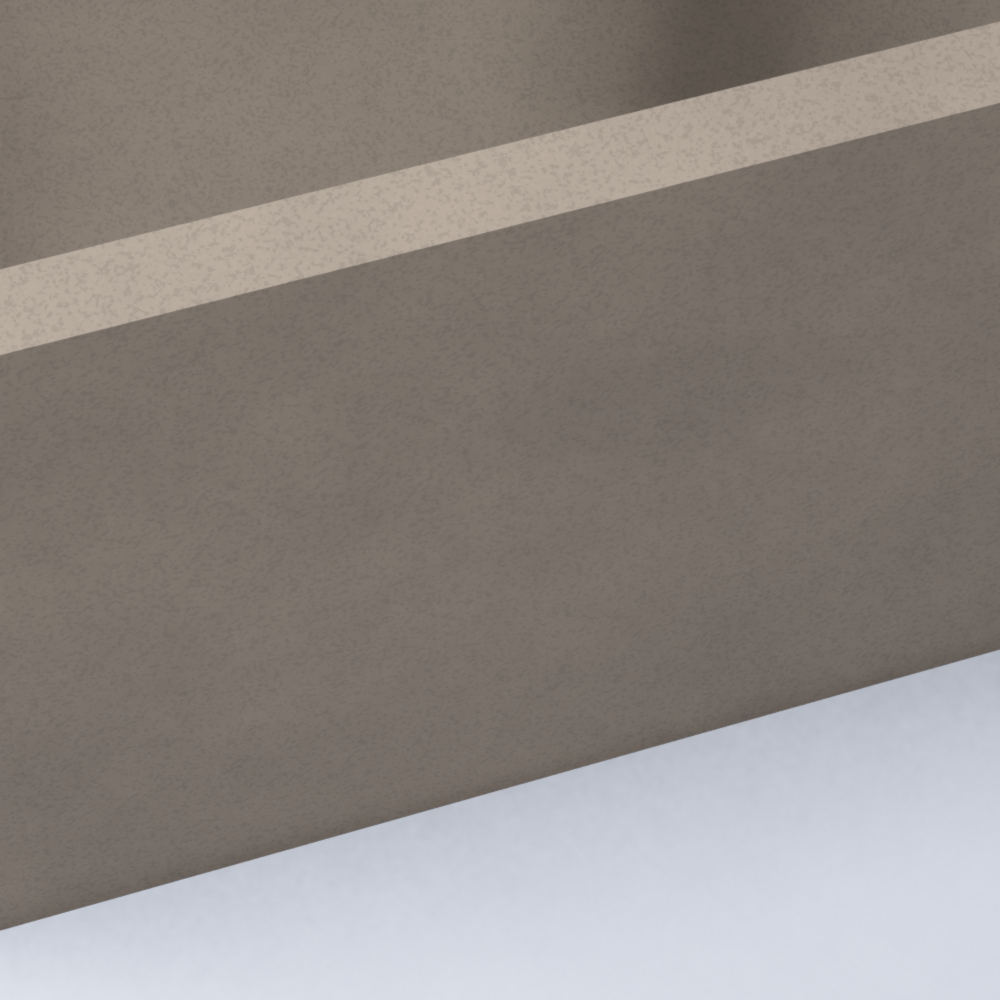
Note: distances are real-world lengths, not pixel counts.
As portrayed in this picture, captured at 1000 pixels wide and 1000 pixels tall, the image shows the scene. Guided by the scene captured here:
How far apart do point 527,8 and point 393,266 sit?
244 mm

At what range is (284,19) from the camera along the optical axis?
805mm

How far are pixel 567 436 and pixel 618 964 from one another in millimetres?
117

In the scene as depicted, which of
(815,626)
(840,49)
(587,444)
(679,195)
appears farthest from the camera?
(840,49)

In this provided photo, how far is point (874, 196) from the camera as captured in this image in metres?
0.600

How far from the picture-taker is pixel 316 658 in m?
0.660

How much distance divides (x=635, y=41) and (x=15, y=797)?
0.223 m

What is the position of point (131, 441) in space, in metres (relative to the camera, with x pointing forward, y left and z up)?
(0.589, 0.053, 0.008)

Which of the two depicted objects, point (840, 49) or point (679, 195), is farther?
point (840, 49)

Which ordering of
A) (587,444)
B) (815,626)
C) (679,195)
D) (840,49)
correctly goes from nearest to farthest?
(679,195) < (587,444) < (815,626) < (840,49)

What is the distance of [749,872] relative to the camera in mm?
714

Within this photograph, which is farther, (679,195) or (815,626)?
(815,626)

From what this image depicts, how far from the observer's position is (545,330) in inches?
23.65

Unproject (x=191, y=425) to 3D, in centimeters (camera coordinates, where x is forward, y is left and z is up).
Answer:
(59.1, 4.4, 1.1)

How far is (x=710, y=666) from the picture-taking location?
707 millimetres

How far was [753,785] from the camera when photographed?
72.3cm

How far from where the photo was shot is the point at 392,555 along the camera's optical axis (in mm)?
640

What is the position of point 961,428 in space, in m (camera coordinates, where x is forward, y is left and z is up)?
(0.667, -0.075, 0.012)

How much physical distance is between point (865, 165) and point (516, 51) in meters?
0.220

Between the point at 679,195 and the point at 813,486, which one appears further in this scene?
the point at 813,486

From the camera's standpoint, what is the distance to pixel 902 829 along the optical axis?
719mm

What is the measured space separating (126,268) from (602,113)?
0.793ft

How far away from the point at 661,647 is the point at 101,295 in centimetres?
16.2
